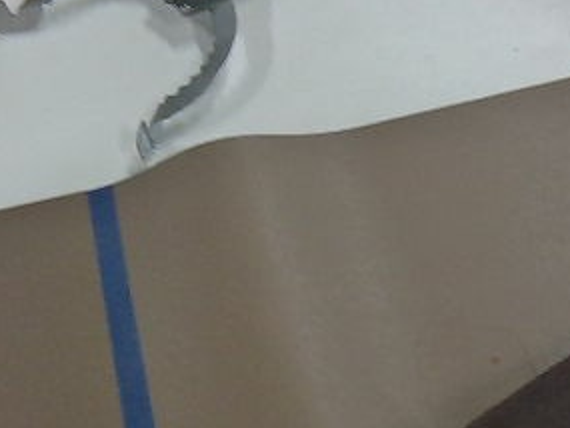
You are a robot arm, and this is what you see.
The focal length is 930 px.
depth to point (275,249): 34cm
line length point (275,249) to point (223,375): 5cm
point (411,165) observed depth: 36cm
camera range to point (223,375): 31cm
